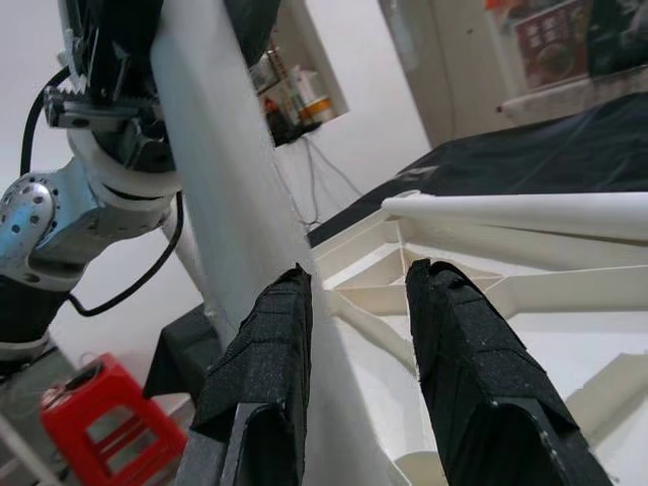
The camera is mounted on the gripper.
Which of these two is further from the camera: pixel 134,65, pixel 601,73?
pixel 601,73

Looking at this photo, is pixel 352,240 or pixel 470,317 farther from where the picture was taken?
pixel 352,240

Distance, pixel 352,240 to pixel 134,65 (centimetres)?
47.4 cm

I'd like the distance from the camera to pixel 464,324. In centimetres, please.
7.0 cm

